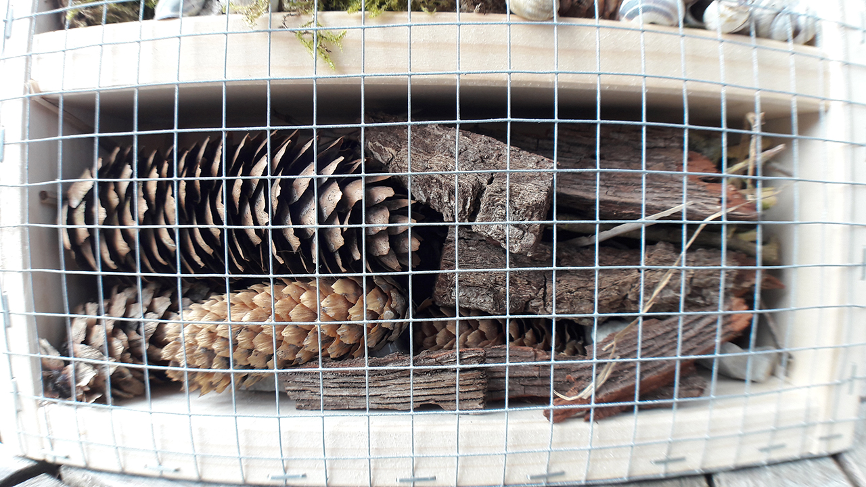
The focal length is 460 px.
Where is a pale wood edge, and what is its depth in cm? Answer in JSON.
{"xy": [421, 55], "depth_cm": 13.1}
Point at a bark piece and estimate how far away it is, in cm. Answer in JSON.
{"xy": [586, 282], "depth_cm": 14.8}
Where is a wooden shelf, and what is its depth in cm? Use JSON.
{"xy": [436, 439], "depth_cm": 13.4}
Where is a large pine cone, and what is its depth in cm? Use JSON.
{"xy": [246, 201], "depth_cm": 14.0}
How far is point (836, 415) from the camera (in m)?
0.14
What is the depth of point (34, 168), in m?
0.14
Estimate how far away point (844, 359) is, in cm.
14.4
